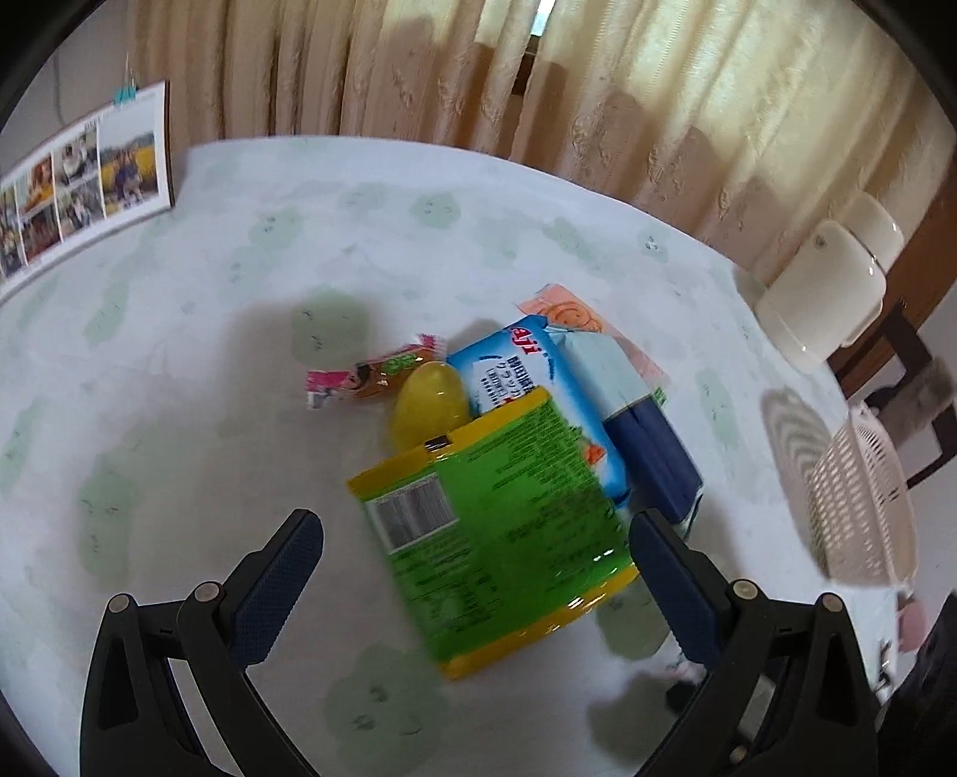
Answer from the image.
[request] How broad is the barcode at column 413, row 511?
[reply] around 2.0cm
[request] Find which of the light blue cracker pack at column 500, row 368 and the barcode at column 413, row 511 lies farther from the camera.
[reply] the light blue cracker pack
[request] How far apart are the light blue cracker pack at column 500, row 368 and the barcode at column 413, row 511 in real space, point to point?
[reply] around 6.9cm
